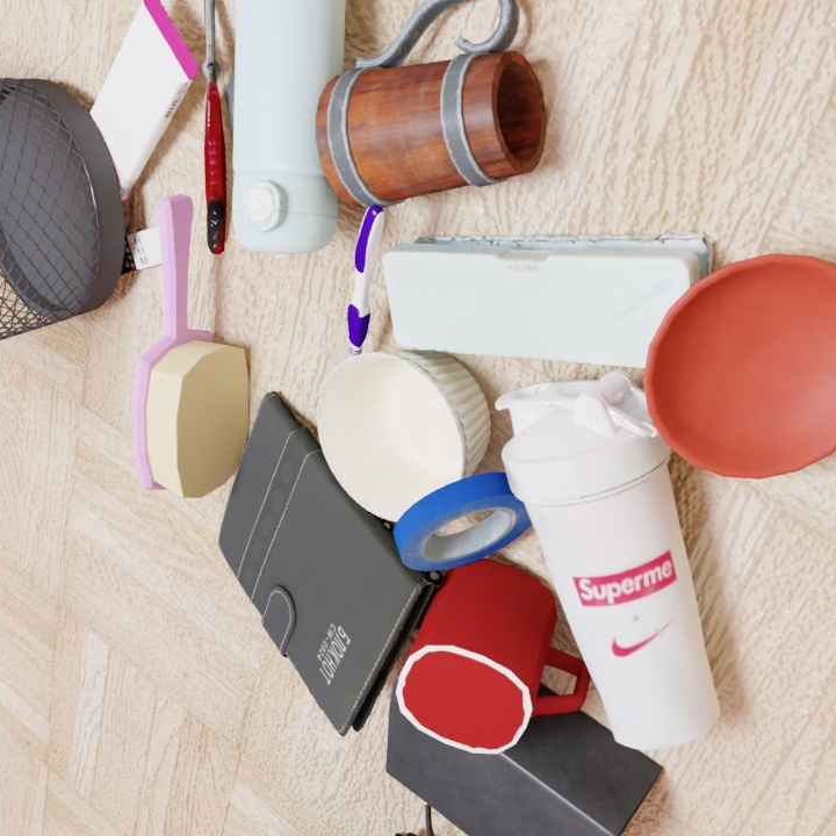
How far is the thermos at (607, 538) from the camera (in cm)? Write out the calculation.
Opposite edges: (554, 382), (701, 737)
Real size across the line of sight ~ 22.7 cm
Size in pixels = sqrt((701 - 554)**2 + (737 - 382)**2) = 384 px
Focal length ~ 1070 px
Distance = focal length * real size / size in pixels = 1070 * 22.7 / 384 = 63.3 cm
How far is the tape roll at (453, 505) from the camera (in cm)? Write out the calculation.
Opposite edges: (397, 551), (522, 501)
Real size across the line of sight ~ 8.4 cm
Size in pixels = sqrt((522 - 397)**2 + (551 - 501)**2) = 135 px
Distance = focal length * real size / size in pixels = 1070 * 8.4 / 135 = 66.6 cm
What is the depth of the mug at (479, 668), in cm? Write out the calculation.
Opposite edges: (491, 558), (491, 754)
Real size across the line of sight ~ 12.8 cm
Size in pixels = 754 - 558 = 196 px
Distance = focal length * real size / size in pixels = 1070 * 12.8 / 196 = 69.9 cm
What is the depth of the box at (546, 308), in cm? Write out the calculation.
Opposite edges: (383, 279), (708, 272)
Real size across the line of sight ~ 19.1 cm
Size in pixels = sqrt((708 - 383)**2 + (279 - 272)**2) = 325 px
Distance = focal length * real size / size in pixels = 1070 * 19.1 / 325 = 62.9 cm
